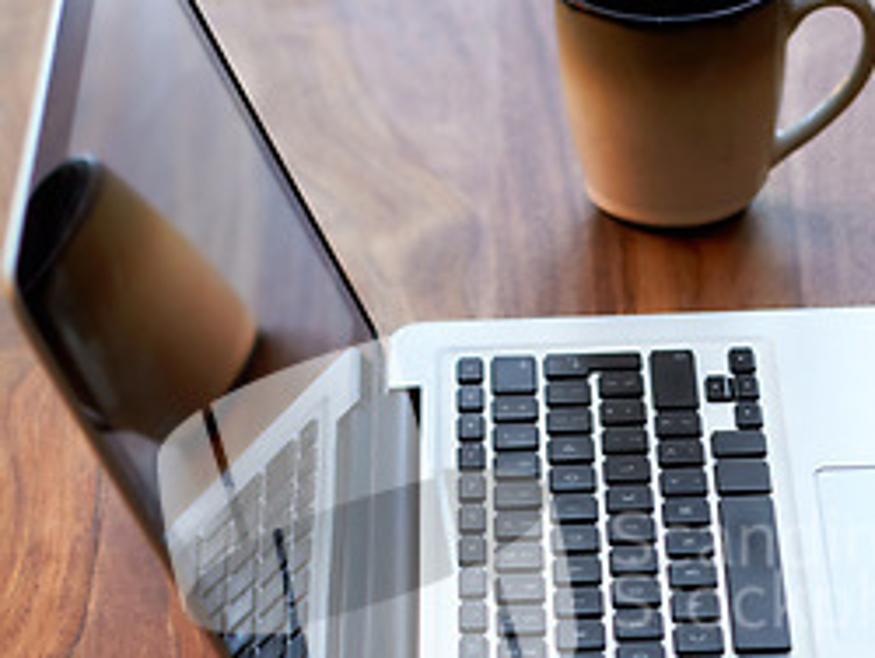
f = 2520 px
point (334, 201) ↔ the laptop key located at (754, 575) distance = 1.1 feet
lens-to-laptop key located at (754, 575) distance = 3.5 feet
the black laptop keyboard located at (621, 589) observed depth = 3.4 feet
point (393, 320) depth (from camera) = 3.9 feet
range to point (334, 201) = 4.1 feet
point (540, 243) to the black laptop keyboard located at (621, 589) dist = 0.8 feet
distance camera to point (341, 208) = 4.1 feet
